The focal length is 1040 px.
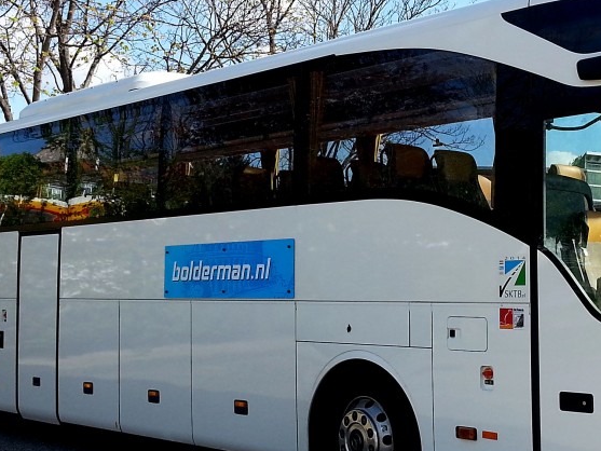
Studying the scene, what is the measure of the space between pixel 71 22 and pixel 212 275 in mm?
13565

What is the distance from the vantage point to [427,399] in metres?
6.99

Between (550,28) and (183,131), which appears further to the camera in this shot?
(183,131)

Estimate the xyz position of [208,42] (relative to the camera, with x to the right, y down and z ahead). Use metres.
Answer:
(-2.15, -4.33, 24.83)

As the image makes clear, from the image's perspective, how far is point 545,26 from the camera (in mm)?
6400

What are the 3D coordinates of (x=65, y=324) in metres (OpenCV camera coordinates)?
(-2.40, 1.01, 11.02)

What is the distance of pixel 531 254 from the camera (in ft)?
20.7

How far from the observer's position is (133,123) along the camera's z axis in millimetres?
10175

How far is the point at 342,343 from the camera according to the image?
7.74m

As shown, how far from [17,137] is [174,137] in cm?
327

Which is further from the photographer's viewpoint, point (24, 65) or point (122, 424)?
point (24, 65)

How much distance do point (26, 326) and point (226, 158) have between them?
13.1 ft

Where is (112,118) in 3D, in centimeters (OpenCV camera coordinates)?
(-185, -107, 1052)

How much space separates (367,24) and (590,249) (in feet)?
75.5

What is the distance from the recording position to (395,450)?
23.8ft

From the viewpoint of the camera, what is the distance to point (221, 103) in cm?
906

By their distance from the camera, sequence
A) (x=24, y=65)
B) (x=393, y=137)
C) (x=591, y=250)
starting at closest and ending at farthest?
1. (x=591, y=250)
2. (x=393, y=137)
3. (x=24, y=65)

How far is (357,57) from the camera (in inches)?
306

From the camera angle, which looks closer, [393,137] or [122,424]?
[393,137]

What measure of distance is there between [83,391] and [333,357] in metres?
3.87

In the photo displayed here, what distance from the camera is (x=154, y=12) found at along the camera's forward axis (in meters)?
22.3

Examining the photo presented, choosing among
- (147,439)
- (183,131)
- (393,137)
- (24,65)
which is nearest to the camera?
(393,137)

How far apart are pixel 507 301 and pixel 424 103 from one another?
1564 millimetres
